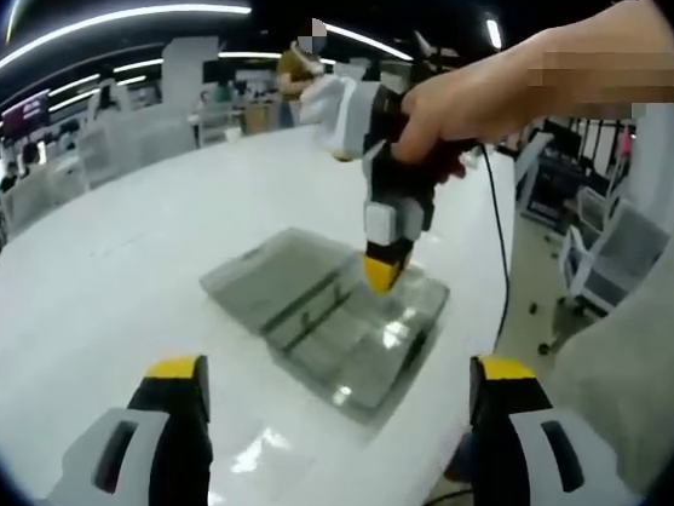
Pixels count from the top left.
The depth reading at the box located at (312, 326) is 26.6 cm.
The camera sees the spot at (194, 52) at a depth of 305.4 cm.
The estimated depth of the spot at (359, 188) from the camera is 59.1 cm.
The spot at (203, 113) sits 230.1 cm from the camera.
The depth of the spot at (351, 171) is 69.6 cm.
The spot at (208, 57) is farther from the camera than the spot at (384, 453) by 309.7 cm.
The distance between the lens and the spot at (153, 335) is 23.1 cm.
